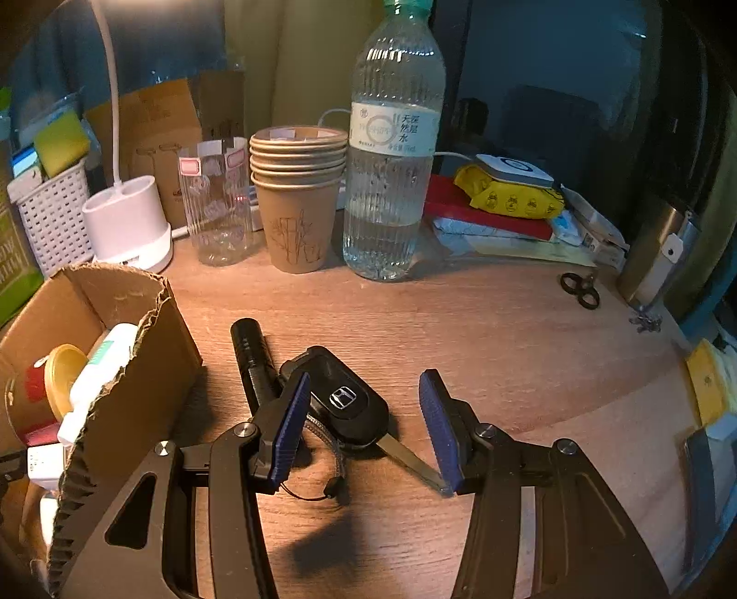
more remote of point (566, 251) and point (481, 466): point (566, 251)
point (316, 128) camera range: 20.4 cm
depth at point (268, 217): 19.8 cm
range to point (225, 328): 18.4 cm
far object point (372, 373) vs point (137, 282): point (372, 373)
